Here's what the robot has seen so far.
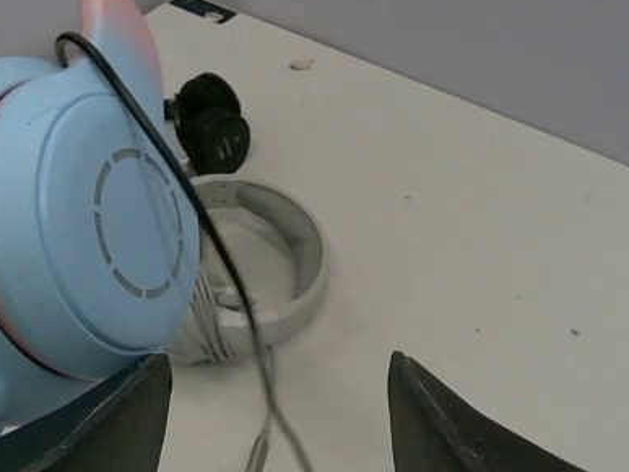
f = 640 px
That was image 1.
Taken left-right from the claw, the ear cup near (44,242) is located 4.2 centimetres to the left.
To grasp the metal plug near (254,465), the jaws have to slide left.
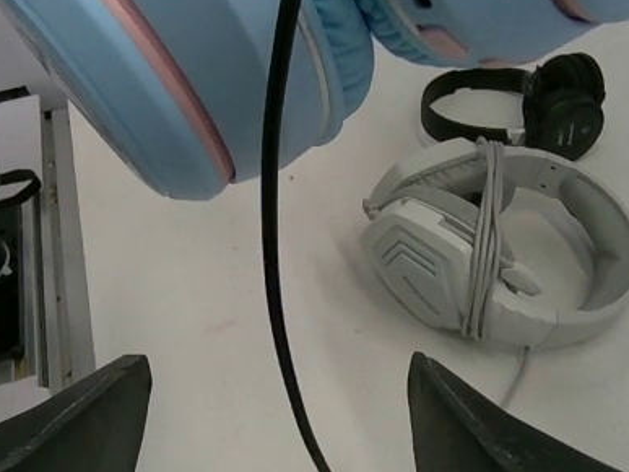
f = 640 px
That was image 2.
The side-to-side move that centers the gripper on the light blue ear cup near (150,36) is 1.9 centimetres to the left.
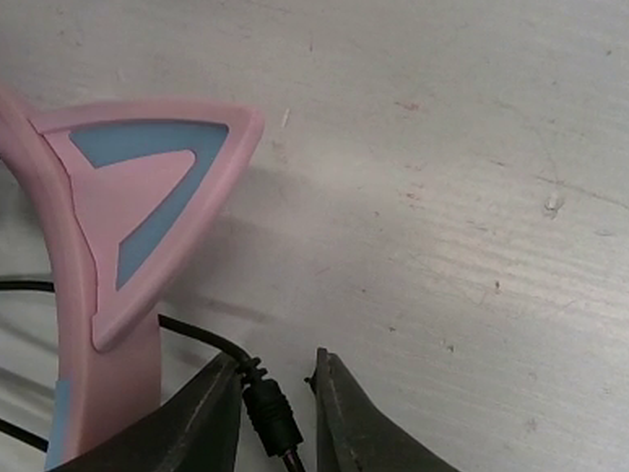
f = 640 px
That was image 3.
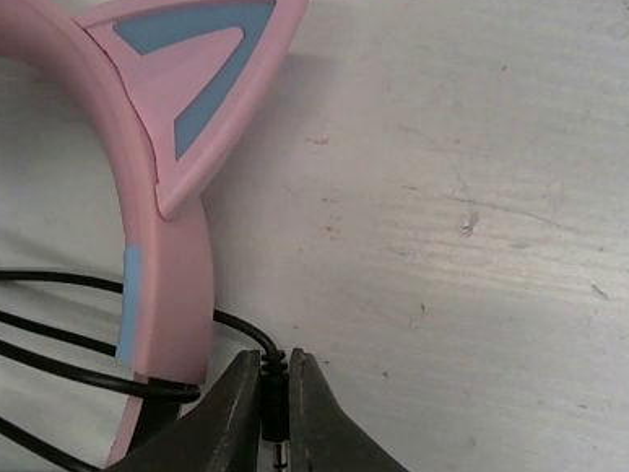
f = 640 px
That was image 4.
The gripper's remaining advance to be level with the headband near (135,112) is 2.8 centimetres.
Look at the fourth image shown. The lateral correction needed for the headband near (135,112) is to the left.
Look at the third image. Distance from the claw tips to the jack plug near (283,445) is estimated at 1.7 centimetres.
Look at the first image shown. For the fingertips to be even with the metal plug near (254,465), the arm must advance 11.9 centimetres.
